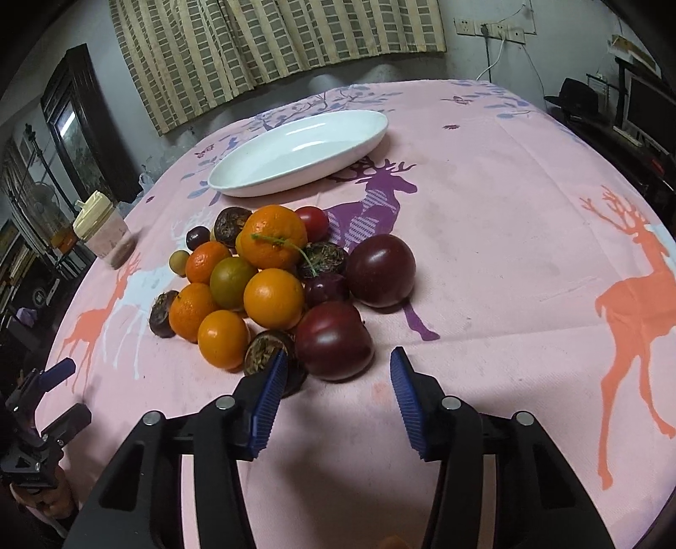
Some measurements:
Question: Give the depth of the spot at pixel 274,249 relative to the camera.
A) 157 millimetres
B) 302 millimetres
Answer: A) 157 millimetres

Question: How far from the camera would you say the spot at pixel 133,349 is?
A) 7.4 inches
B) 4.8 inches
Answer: A) 7.4 inches

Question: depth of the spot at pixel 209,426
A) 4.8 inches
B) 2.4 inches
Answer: B) 2.4 inches

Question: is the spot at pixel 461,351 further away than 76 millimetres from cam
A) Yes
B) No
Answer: A) Yes

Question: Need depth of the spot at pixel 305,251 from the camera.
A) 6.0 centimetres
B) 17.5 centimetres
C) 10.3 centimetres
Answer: B) 17.5 centimetres

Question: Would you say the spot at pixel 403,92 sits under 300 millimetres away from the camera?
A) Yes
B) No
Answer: B) No

